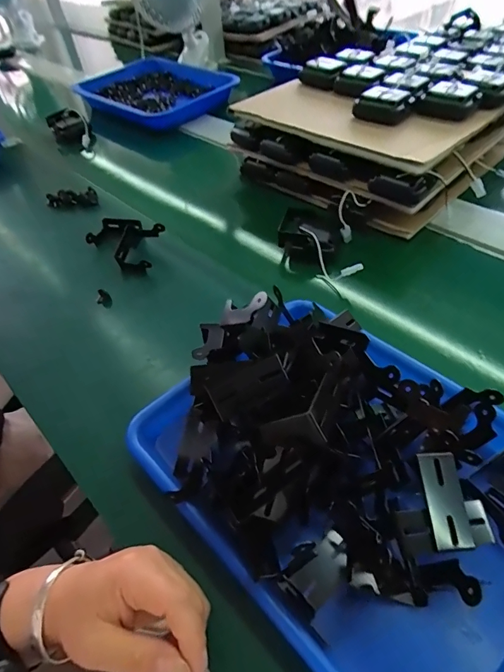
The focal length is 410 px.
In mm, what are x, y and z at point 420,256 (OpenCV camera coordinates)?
(261, -124, 642)

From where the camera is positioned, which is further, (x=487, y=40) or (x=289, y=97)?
(x=487, y=40)

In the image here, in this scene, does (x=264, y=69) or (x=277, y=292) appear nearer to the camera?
(x=277, y=292)

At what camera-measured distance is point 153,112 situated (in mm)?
937

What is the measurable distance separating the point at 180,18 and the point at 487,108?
2.530ft

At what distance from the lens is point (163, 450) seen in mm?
395

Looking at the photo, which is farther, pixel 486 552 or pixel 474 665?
pixel 486 552

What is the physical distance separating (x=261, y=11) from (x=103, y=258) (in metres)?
0.98

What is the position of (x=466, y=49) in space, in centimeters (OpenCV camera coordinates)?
(43.7, -58.3, 84.5)

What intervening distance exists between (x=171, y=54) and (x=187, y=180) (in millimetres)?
343

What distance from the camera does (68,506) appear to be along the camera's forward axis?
0.63 meters

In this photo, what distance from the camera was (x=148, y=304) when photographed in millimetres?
548

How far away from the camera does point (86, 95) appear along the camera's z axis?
3.705ft

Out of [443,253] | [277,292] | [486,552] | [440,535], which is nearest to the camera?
[440,535]

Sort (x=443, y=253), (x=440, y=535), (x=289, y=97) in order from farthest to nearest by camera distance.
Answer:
1. (x=289, y=97)
2. (x=443, y=253)
3. (x=440, y=535)

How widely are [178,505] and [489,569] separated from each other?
9.11 inches

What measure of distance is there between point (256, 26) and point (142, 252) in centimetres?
92.7

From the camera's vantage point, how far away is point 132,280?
56.5 cm

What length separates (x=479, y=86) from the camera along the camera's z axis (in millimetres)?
594

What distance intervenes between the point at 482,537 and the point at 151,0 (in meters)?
1.15

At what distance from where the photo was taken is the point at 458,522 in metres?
0.27

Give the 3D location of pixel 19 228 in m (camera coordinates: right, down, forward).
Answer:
(-0.557, -0.257, 0.996)

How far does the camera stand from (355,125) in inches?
23.90
